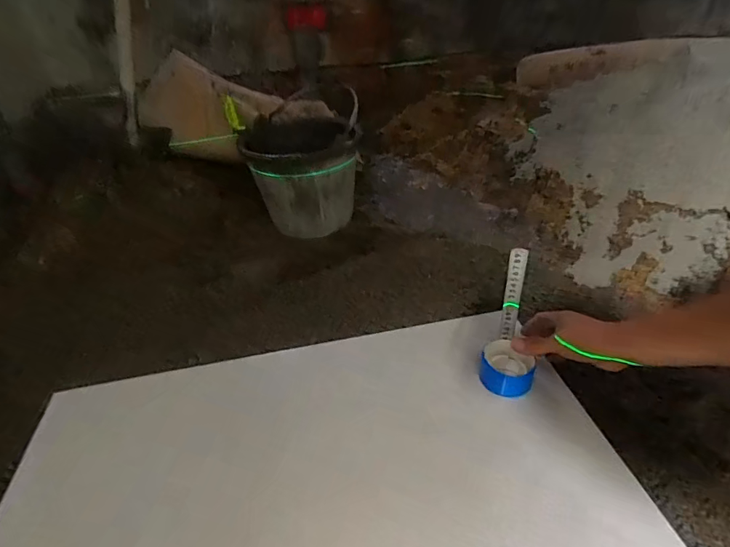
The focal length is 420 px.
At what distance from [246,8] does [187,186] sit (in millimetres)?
928

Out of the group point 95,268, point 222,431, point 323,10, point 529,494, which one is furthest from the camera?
point 323,10

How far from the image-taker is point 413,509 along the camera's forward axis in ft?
1.612

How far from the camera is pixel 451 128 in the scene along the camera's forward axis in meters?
1.515

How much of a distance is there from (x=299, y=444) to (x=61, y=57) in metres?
1.816

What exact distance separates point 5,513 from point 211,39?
1.677 meters

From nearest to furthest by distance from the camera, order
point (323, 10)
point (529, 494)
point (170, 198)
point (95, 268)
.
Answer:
point (529, 494), point (95, 268), point (170, 198), point (323, 10)

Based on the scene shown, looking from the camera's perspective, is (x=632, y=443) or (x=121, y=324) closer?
(x=632, y=443)

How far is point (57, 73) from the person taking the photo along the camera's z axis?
162.4cm

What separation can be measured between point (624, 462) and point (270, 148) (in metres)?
1.042

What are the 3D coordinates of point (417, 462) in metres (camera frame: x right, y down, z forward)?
(0.067, 0.238, 0.535)

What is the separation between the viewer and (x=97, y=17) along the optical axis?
5.193 feet

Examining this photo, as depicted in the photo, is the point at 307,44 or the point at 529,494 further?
the point at 307,44

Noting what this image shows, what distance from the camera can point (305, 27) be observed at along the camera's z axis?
175.5 centimetres

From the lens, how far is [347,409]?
58.5cm

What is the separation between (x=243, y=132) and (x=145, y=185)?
0.915 feet

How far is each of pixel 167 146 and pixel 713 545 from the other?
134.9 cm

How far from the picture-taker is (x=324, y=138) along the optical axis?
1166 millimetres

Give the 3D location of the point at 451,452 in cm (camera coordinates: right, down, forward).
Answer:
(11.1, 23.0, 54.4)

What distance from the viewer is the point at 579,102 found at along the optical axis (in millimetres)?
1107

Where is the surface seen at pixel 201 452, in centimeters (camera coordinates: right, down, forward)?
(-21.8, 23.8, 56.2)

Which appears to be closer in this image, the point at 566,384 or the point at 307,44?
the point at 566,384

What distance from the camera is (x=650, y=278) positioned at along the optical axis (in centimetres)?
90.3
